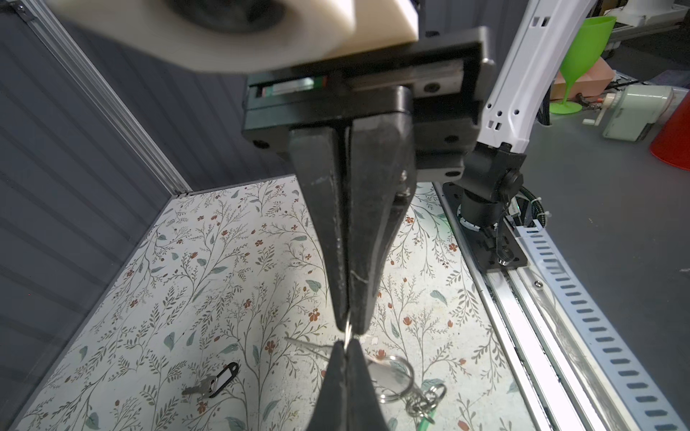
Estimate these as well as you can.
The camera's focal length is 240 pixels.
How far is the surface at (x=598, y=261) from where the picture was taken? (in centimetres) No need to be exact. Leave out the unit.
35
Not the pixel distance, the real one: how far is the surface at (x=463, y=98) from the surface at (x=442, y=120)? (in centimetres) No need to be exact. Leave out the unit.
1
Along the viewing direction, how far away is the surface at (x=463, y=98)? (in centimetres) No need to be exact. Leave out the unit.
10
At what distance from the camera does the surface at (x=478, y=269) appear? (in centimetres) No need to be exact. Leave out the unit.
38
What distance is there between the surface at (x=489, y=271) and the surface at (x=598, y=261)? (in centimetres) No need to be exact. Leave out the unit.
15
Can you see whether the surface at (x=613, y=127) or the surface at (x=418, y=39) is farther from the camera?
surface at (x=613, y=127)
